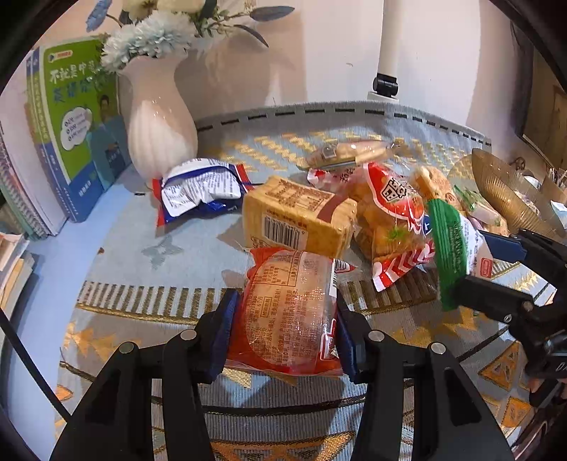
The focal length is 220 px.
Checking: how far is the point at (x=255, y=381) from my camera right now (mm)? 108
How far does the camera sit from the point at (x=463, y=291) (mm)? 85
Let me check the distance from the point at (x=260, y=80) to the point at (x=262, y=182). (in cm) 17.4
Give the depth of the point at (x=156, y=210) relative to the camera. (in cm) 22.1
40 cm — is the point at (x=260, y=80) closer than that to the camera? yes
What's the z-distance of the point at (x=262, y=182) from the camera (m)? 0.258
